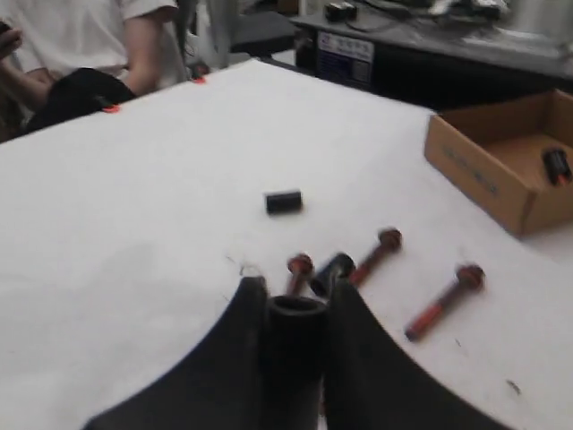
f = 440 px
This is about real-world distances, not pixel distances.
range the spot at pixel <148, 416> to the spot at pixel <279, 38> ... 2.13 m
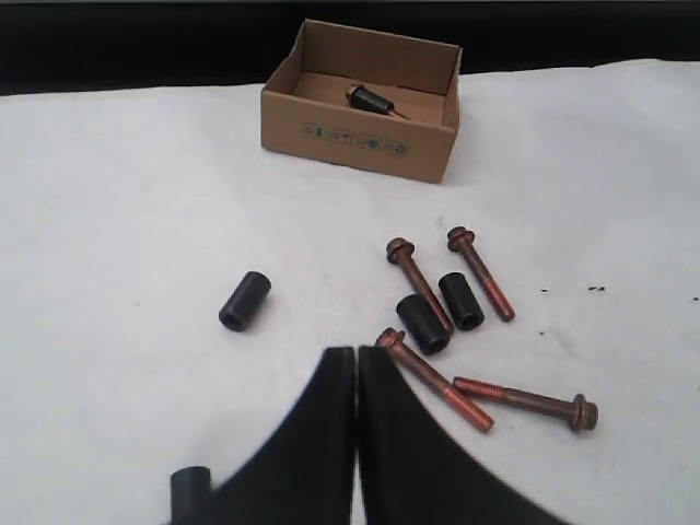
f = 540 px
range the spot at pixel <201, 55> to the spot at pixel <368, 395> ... 0.52 m
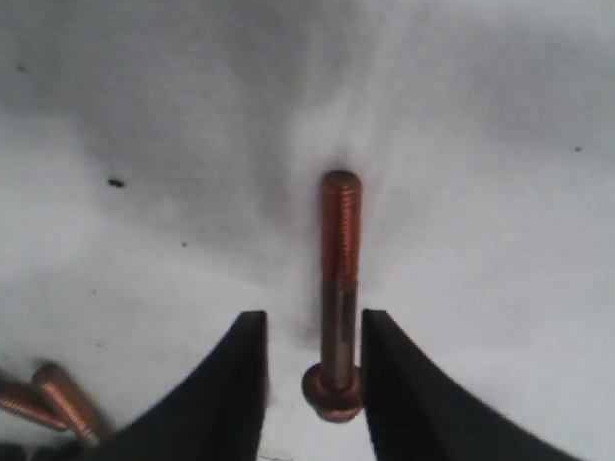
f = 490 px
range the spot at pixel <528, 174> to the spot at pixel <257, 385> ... 0.08 m
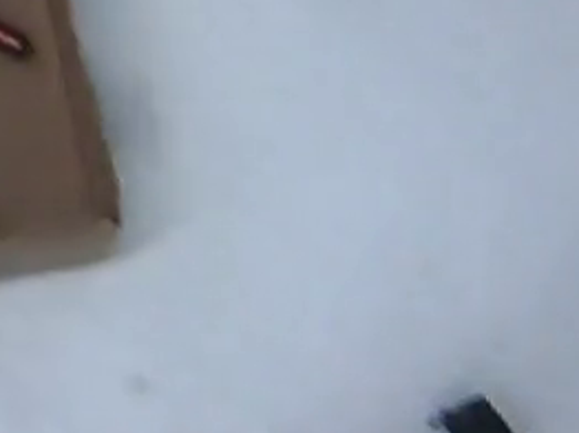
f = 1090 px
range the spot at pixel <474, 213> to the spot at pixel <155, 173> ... 0.13 m
